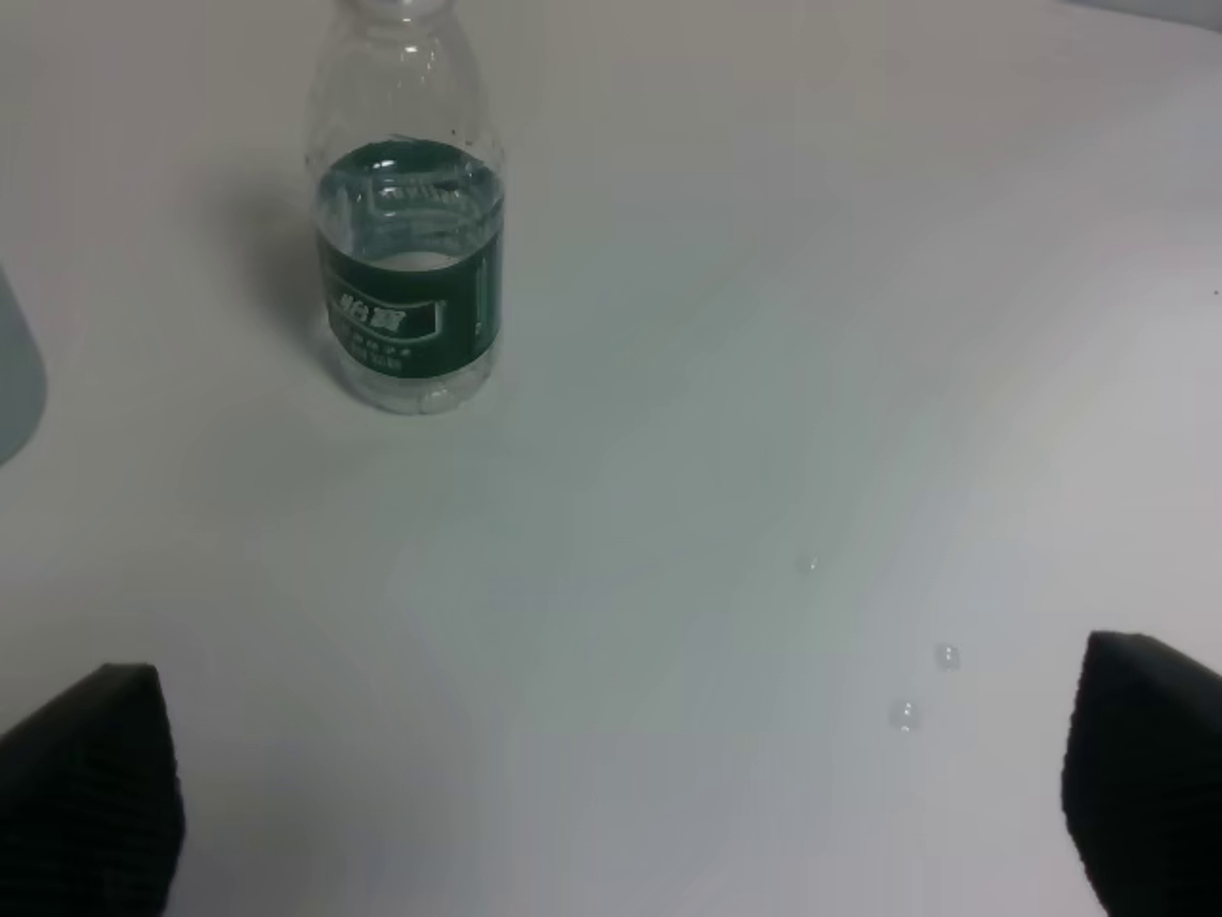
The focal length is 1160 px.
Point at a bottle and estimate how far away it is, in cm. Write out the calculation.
Location: (405, 161)
Opposite edges: (314, 207), (503, 207)
Apparent size = 503 - 314 = 189 px
Actual size ≈ 5.5 cm
Depth = focal length × actual size / apparent size = 1160 × 5.5 / 189 = 33.8 cm
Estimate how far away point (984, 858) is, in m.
0.33
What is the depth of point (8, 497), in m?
0.36
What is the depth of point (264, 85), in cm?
50.0
